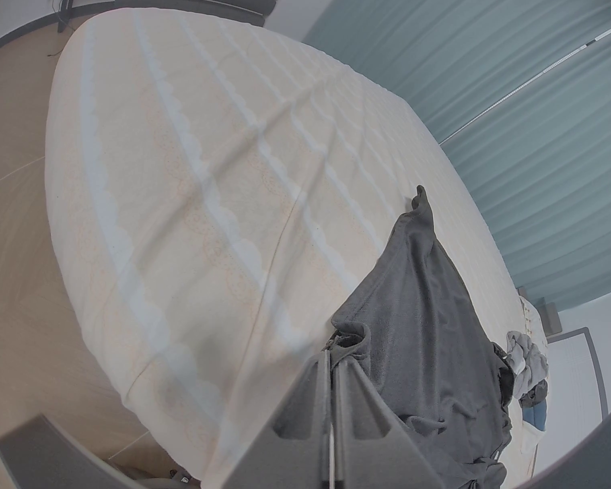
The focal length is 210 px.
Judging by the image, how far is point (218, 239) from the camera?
13.9 cm

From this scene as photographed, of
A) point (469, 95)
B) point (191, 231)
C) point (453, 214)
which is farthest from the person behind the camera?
point (469, 95)

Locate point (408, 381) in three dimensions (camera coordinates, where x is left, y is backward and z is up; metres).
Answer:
(-0.096, -0.161, -0.132)

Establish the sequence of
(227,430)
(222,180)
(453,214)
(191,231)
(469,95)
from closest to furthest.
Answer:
(227,430) → (191,231) → (222,180) → (453,214) → (469,95)

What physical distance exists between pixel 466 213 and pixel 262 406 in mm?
853

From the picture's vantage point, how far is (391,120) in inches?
21.21

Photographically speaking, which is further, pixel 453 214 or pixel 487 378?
pixel 453 214

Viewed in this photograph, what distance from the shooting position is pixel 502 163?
0.98 m

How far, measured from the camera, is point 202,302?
0.12m

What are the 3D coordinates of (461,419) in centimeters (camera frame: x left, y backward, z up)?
(-20.4, -17.9, -23.9)

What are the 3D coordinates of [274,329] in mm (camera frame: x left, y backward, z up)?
(21, -134, -57)

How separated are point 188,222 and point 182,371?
0.09m

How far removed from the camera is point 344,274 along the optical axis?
187 millimetres

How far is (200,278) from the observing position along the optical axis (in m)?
0.12

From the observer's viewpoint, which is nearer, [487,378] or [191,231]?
[191,231]

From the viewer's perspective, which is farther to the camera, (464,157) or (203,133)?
(464,157)

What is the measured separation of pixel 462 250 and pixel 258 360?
517 millimetres

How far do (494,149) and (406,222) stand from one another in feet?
4.76

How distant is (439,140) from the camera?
1.23 metres

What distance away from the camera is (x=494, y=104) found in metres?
0.87

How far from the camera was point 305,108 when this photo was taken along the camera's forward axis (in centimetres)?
26.8

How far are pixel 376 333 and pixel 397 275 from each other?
79 millimetres

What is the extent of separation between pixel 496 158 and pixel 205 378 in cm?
173.7
